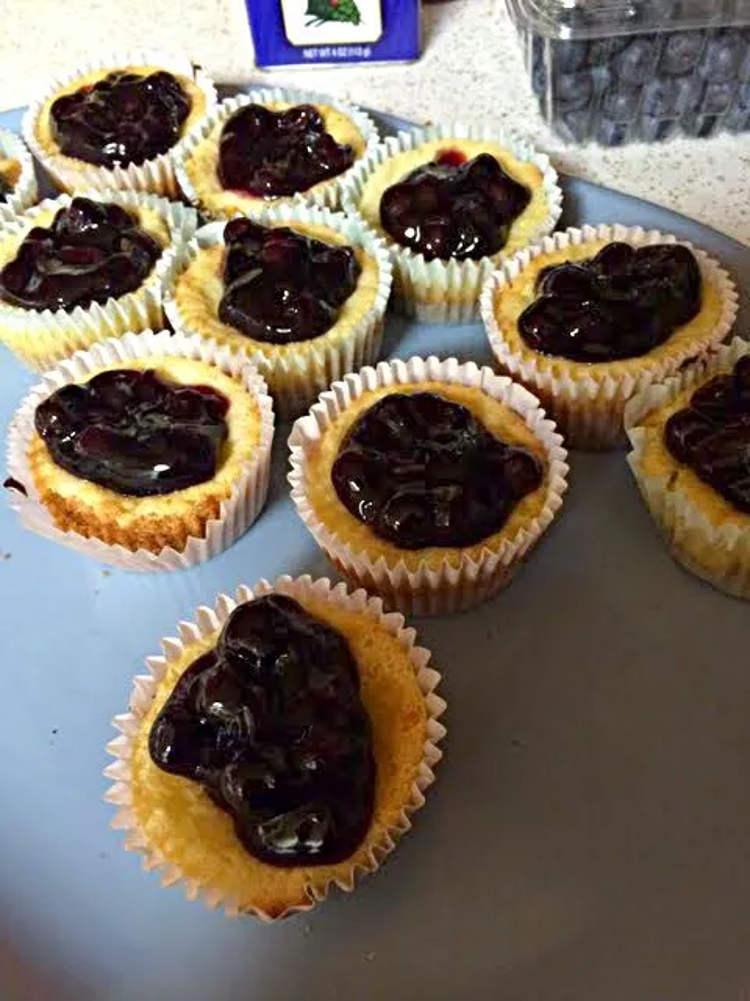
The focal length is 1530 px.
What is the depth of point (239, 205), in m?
0.437
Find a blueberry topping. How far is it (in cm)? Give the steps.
Location: (277, 735)
Opposite edges: (236, 610), (317, 864)
Size in pixels = √((317 - 236)² + (864 - 610)²) = 267 px
Physical size ≈ 5.3 cm
Depth = focal length · physical size / size in pixels = 1530 · 5.3 / 267 = 30.4 cm
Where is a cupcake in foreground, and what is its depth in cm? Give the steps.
Location: (278, 746)
Opposite edges: (163, 881), (397, 615)
Size in pixels = √((397 - 163)² + (881 - 615)²) = 354 px
Physical size ≈ 7.2 cm
Depth = focal length · physical size / size in pixels = 1530 · 7.2 / 354 = 31.1 cm
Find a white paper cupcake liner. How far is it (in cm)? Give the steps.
Location: (211, 629)
Opposite edges: (127, 839), (414, 632)
Size in pixels = √((414 - 127)² + (839 - 632)²) = 354 px
Physical size ≈ 7.8 cm
Depth = focal length · physical size / size in pixels = 1530 · 7.8 / 354 = 33.7 cm
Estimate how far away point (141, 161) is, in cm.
45.5
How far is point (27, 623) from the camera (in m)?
0.376
